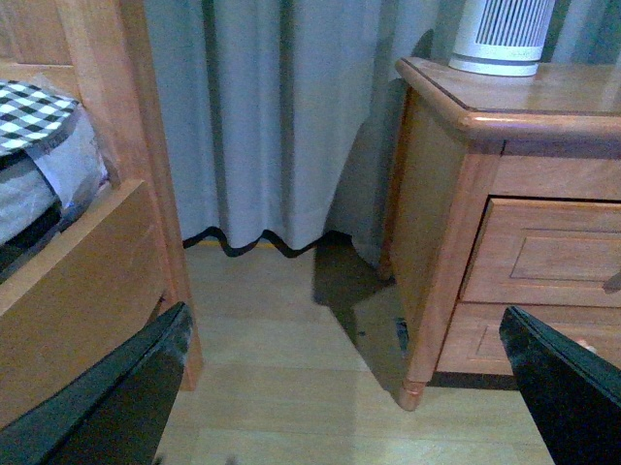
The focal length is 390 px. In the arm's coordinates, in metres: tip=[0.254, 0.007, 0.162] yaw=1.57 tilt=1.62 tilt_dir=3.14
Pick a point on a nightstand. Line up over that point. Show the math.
Nightstand: pixel (455, 185)
Going straight down, the gripper lands: below the image
Gap right in the image ~ 0.152 m
Gap up in the image ~ 0.314 m
Image right, in the arm's axes = (cos(yaw), sin(yaw)) = (cos(1.57), sin(1.57)) = (0.001, 1.000)
Image up, in the arm's axes = (-sin(yaw), cos(yaw)) = (-1.000, 0.001)
Move = gap right * image right + gap up * image up = 0.152 * (0.001, 1.000) + 0.314 * (-1.000, 0.001) = (-0.314, 0.152) m
Goal = tip + move = (0.254, 0.007) + (-0.314, 0.152) = (-0.060, 0.159) m
Distance to move = sqrt((-0.314)**2 + 0.152**2) = 0.349 m
Lined up already (within 0.02 m)? 0.349 >= 0.02, so no
